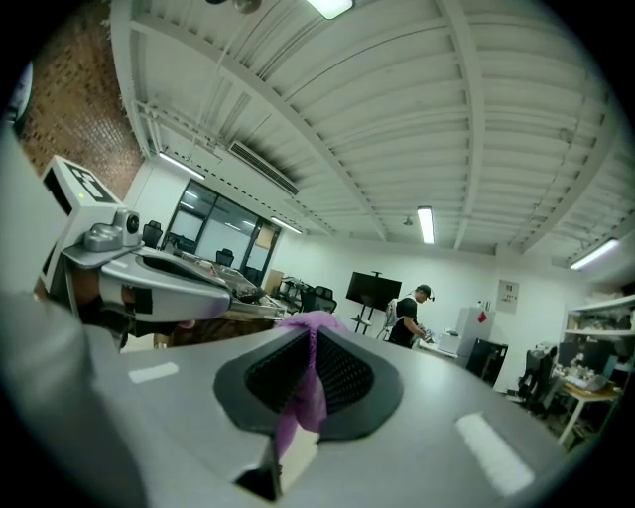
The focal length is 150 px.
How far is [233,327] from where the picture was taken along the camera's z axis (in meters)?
0.44

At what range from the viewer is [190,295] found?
84mm

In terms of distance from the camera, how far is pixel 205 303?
0.10 m

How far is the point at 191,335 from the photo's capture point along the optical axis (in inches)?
13.55

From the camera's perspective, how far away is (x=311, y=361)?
0.314 ft
